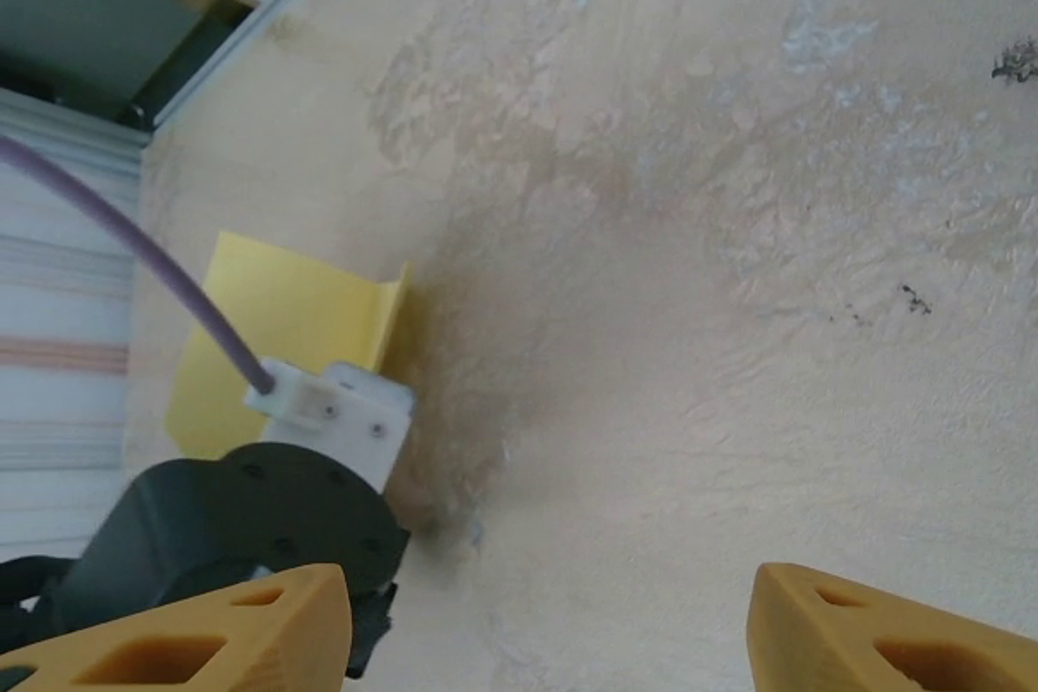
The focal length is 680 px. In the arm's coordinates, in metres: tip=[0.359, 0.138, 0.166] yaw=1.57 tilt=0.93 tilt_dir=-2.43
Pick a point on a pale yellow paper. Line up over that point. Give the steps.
Pale yellow paper: pixel (306, 313)
Going straight down, the gripper lands at: (883, 530)
Error right in the image ≈ -0.261 m
Error up in the image ≈ 0.101 m
Image right, in the arm's axes = (cos(yaw), sin(yaw)) = (cos(1.57), sin(1.57)) = (0.001, 1.000)
Image up, in the arm's axes = (-sin(yaw), cos(yaw)) = (-1.000, 0.001)
Move = error right × image right + error up × image up = -0.261 × (0.001, 1.000) + 0.101 × (-1.000, 0.001) = (-0.101, -0.261) m
New position = tip + move = (0.359, 0.138) + (-0.101, -0.261) = (0.258, -0.123) m
Length of the move = √((-0.101)² + (-0.261)²) = 0.280 m
Lined up already (within 0.02 m)? 0.280 ≥ 0.02, so no
